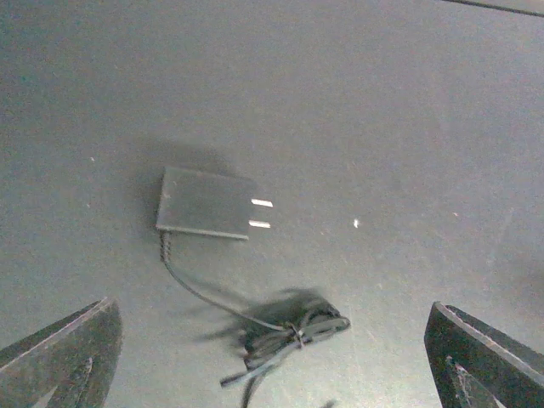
Prompt: Depth estimate for the plug @ (x=204, y=202), please.
(a) 41.5cm
(b) 11.2cm
(c) 26.8cm
(d) 17.3cm
Response: d

Prompt: What distance separates the thin lead @ (x=289, y=327) from the camera?
(a) 19.8cm
(b) 4.3cm
(c) 9.2cm
(d) 2.0cm
Response: a

Prompt: Please compare the point at (x=266, y=140) and the point at (x=86, y=330) and say which is nearer to the camera.
(a) the point at (x=266, y=140)
(b) the point at (x=86, y=330)
Response: b

Prompt: Is the point at (x=364, y=320) or the point at (x=224, y=386) the nearer one?
(a) the point at (x=224, y=386)
(b) the point at (x=364, y=320)
Response: a

Prompt: Along the camera's depth axis, how much farther is the point at (x=235, y=282) than the point at (x=72, y=309)?
(a) 5.3cm
(b) 3.2cm
Response: b

Prompt: So how far away from us is the point at (x=223, y=311) in this picture?
(a) 4.3cm
(b) 9.2cm
(c) 19.6cm
Response: c

